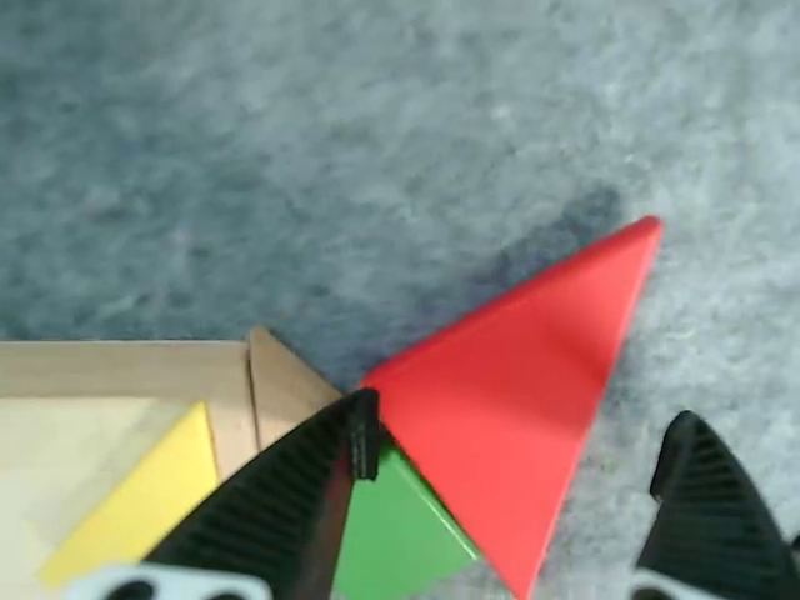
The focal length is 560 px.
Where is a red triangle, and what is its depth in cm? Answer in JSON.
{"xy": [490, 403], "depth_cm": 11.3}
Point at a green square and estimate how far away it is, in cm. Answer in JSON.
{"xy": [404, 543], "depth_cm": 13.1}
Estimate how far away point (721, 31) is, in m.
0.10
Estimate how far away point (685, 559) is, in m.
0.08
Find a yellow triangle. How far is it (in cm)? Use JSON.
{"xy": [173, 478], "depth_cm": 12.6}
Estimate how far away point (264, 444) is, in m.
0.12
